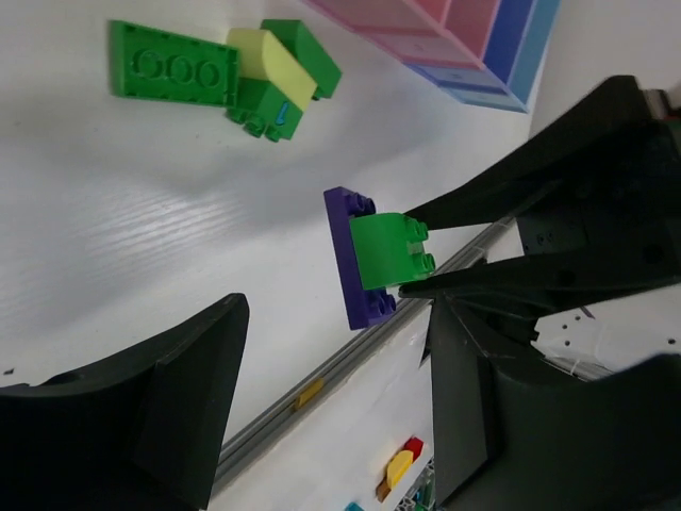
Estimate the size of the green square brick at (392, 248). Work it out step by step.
Real size ≈ 3.1 cm
Endpoints: (385, 213), (400, 283)
Apparent size = √((400 − 385)² + (283 − 213)²) = 72 px
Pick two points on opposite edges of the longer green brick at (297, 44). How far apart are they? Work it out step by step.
Real size ≈ 5.1 cm
Endpoints: (278, 19), (333, 91)
Apparent size = √((333 − 278)² + (91 − 19)²) = 91 px
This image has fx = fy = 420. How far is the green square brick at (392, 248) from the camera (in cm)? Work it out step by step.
Distance = focal length × real size ÷ apparent size = 420 × 3.1 ÷ 72 = 18.1 cm
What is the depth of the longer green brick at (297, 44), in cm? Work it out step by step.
Distance = focal length × real size ÷ apparent size = 420 × 5.1 ÷ 91 = 23.5 cm
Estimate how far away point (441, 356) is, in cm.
12.6
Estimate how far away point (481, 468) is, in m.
0.08
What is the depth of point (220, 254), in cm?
27.6
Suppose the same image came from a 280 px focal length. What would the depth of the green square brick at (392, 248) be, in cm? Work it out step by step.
Distance = focal length × real size ÷ apparent size = 280 × 3.1 ÷ 72 = 12.1 cm
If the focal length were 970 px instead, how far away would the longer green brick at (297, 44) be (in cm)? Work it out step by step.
Distance = focal length × real size ÷ apparent size = 970 × 5.1 ÷ 91 = 54.4 cm
